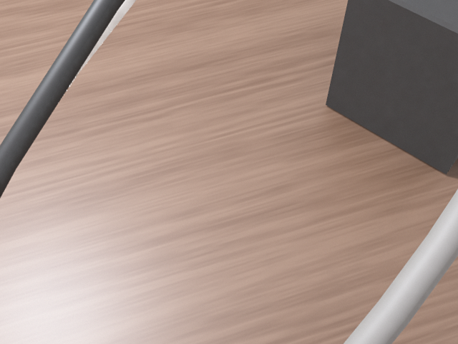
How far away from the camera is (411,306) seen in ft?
0.593

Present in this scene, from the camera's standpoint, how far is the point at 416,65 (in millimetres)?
351

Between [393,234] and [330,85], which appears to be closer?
[393,234]

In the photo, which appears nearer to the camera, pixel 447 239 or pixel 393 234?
pixel 447 239

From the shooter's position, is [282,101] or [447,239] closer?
[447,239]

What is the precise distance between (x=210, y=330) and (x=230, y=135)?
146 mm

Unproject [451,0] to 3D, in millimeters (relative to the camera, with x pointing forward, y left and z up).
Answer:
(328, -127, 98)

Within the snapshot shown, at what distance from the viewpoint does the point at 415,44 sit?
34.1cm

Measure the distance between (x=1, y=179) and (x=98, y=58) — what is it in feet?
1.293

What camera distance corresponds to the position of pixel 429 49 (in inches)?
13.26

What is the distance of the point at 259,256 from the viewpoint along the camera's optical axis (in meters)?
0.370

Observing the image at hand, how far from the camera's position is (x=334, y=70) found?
0.403 meters

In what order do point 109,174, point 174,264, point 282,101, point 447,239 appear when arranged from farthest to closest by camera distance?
point 282,101
point 109,174
point 174,264
point 447,239

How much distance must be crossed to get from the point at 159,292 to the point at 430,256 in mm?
210

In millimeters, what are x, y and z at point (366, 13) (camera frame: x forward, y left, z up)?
(349, -84, 96)

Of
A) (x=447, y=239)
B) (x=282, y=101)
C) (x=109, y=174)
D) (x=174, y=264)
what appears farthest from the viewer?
(x=282, y=101)

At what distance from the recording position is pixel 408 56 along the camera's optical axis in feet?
1.150

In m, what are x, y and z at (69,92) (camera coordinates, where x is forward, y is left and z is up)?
(0.446, 0.124, 0.062)

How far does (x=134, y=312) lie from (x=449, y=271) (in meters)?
0.200

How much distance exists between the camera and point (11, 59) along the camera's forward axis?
46.5 cm

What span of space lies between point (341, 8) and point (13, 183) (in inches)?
11.96

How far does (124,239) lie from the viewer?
0.377 meters

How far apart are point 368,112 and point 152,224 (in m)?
0.172
